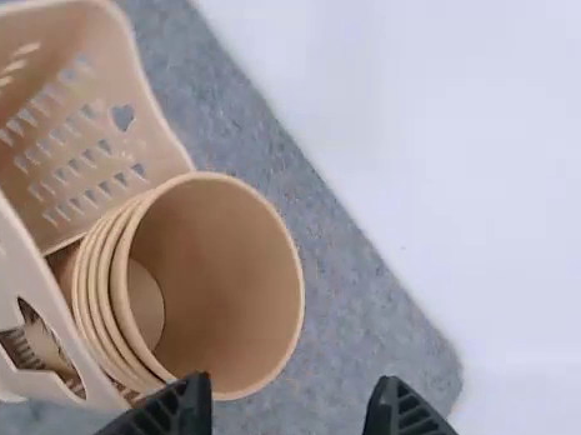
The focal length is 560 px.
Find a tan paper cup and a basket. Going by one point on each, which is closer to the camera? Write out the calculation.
Tan paper cup: at (214, 243), depth ≈ 23.0 cm
Basket: at (30, 129), depth ≈ 28.7 cm
Comparison: 23.0 < 28.7
Closer: tan paper cup
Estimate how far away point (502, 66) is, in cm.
38.9
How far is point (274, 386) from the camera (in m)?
0.47
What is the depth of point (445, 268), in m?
0.56
